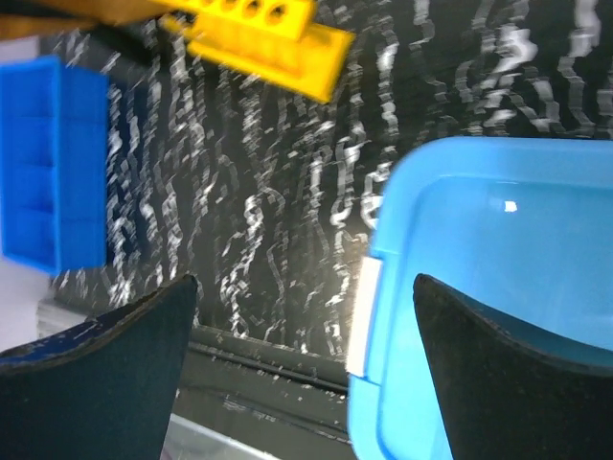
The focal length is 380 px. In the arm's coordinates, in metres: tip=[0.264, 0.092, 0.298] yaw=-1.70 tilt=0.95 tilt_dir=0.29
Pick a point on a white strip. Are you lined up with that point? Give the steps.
White strip: at (371, 265)
Spot straight below the gripper: (386, 259)
Offset right in the image ≈ -0.011 m
Offset up in the image ≈ -0.004 m
Image right, in the arm's axes = (cos(yaw), sin(yaw)) = (cos(-1.70), sin(-1.70)) = (-0.129, -0.992)
Image up, in the arm's axes = (-sin(yaw), cos(yaw)) = (0.992, -0.129)
Move = offset right × image right + offset up × image up = -0.011 × (-0.129, -0.992) + (-0.004) × (0.992, -0.129) = (-0.003, 0.011) m
Goal = tip + move = (0.264, 0.092) + (-0.003, 0.011) = (0.261, 0.103) m
Length of the move = √((-0.003)² + 0.011²) = 0.011 m
Lined up (within 0.02 m)? 0.011 < 0.02, so yes
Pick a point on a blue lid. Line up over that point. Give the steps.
Blue lid: at (505, 218)
Spot straight below the gripper: (386, 259)
Offset right in the image ≈ 0.066 m
Offset up in the image ≈ 0.026 m
Image right, in the arm's axes = (cos(yaw), sin(yaw)) = (cos(-1.70), sin(-1.70)) = (-0.129, -0.992)
Image up, in the arm's axes = (-sin(yaw), cos(yaw)) = (0.992, -0.129)
Move = offset right × image right + offset up × image up = 0.066 × (-0.129, -0.992) + 0.026 × (0.992, -0.129) = (0.017, -0.069) m
Goal = tip + move = (0.264, 0.092) + (0.017, -0.069) = (0.281, 0.023) m
Length of the move = √(0.017² + (-0.069)²) = 0.071 m
Lined up to begin with (within 0.02 m)? 0.071 ≥ 0.02, so no
